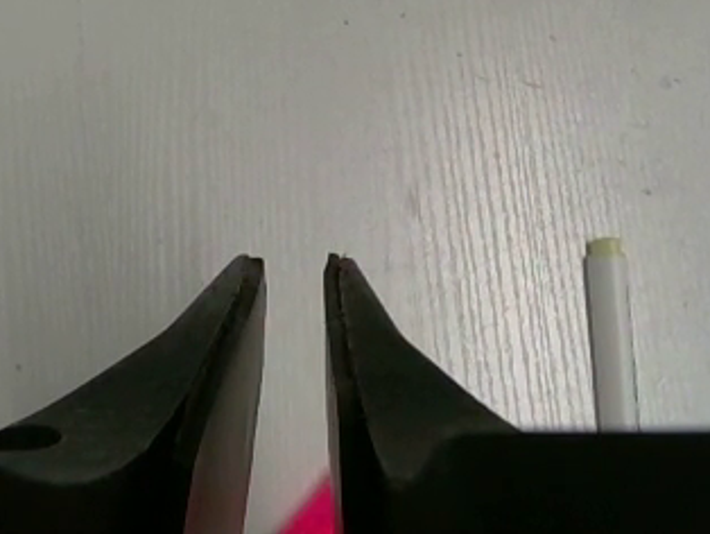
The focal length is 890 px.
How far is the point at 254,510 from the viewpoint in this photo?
0.30 m

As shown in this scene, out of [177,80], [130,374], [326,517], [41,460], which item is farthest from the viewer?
[177,80]

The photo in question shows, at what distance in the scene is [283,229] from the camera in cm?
31.1

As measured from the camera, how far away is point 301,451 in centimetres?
30.5

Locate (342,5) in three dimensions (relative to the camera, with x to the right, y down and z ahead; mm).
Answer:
(-5, -96, 319)

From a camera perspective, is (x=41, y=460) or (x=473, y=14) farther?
(x=473, y=14)

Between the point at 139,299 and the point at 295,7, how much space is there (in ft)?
0.39

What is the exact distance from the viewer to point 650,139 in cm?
31.8

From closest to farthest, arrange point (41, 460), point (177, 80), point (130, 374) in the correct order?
point (41, 460) < point (130, 374) < point (177, 80)

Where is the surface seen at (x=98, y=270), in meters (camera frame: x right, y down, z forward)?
(-0.090, 0.001, 0.308)

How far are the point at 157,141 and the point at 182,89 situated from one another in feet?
0.07

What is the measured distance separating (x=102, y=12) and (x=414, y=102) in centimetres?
11.9

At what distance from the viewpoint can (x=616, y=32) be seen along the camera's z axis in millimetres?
321

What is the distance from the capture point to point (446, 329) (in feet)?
1.02

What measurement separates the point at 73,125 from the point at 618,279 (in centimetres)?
20.0

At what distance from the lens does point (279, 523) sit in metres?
0.30

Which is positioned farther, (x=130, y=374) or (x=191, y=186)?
(x=191, y=186)

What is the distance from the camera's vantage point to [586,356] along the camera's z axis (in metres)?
0.31

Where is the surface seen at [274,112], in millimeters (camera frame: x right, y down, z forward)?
(-29, -56, 315)

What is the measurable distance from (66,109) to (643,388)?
0.23 metres

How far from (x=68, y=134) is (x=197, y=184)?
5.0 cm

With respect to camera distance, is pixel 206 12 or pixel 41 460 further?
pixel 206 12

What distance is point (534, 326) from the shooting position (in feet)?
1.02
